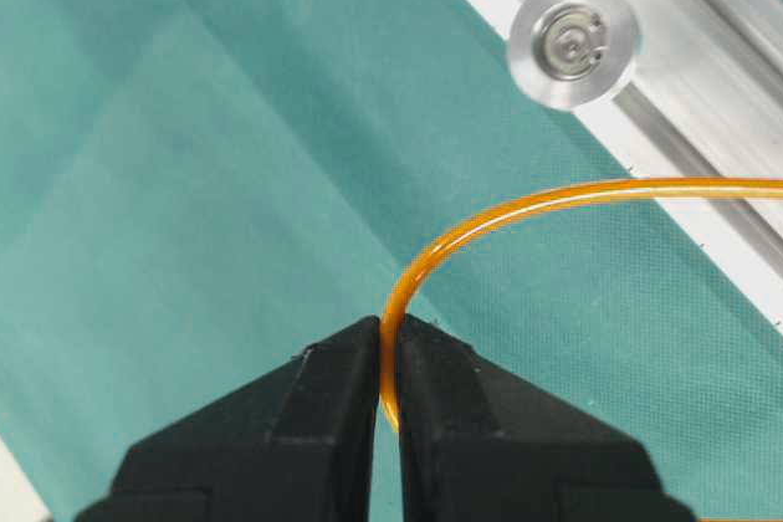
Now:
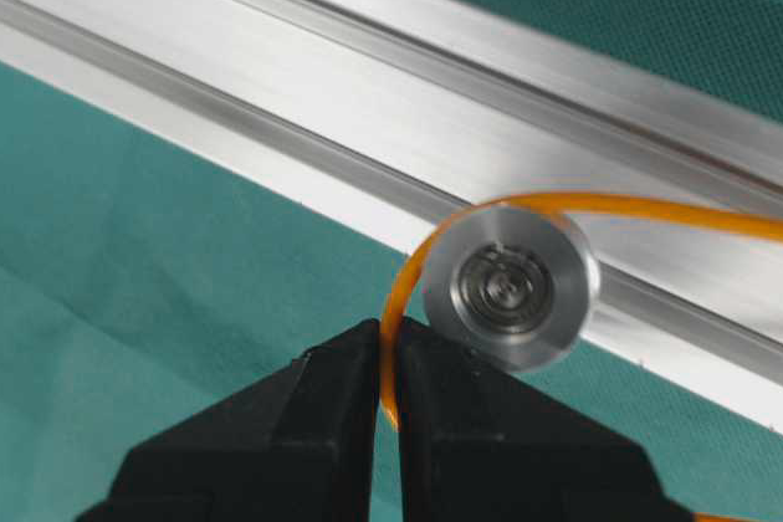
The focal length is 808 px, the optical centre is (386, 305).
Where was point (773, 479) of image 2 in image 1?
[678, 327]
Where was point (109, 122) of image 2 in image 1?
out of view
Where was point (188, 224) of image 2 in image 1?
out of view
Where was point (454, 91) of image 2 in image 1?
out of view
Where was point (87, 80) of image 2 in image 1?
out of view
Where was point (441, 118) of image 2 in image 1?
out of view
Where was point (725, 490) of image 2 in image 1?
[639, 325]
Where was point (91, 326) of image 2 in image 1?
[201, 23]
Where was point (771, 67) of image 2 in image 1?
out of view
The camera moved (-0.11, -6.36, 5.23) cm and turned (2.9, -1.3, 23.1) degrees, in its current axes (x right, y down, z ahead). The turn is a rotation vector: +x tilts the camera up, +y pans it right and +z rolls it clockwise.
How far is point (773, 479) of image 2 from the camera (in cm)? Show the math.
In image 1: (678, 327)
Lens distortion: small
With the camera's turn undone = (678, 327) rotated by (-2.9, 1.3, -23.1) degrees = (691, 246)
Shift in y = 246 − 479 = -233 px
Pixels from centre = 246 − 305 = -59 px
Depth = (focal length × move down − pixels from centre × move ahead) ÷ shift = (808 × (-6.36) − (-59) × 5.23) ÷ (-233) = (-5138.88 − (-308.57)) ÷ (-233) = -4830.31 ÷ (-233) = 20.7 cm
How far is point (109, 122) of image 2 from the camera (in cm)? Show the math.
In image 1: out of view, so can't triangulate
Estimated depth ≈ 23.1 cm
